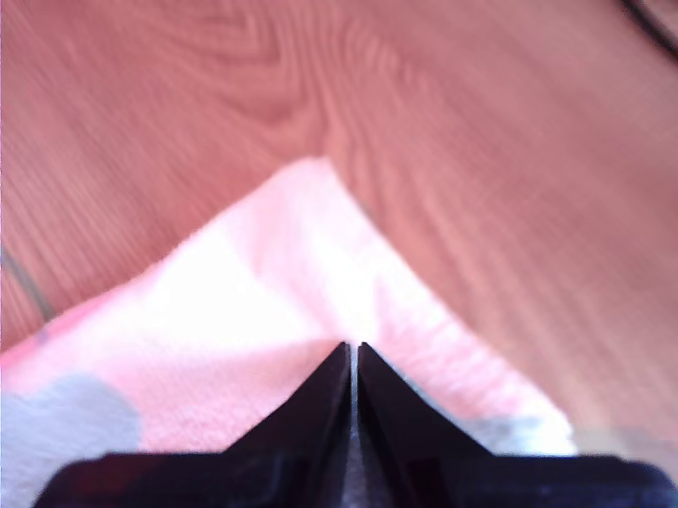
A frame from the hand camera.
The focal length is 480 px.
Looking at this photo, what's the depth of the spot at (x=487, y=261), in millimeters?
155 mm
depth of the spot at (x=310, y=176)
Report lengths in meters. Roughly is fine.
0.17 m
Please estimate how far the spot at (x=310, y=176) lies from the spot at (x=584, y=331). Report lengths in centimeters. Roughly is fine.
10 cm
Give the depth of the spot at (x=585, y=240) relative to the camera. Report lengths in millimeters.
157 mm
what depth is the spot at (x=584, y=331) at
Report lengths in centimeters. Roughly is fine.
15 cm
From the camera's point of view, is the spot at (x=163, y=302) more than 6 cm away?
Yes
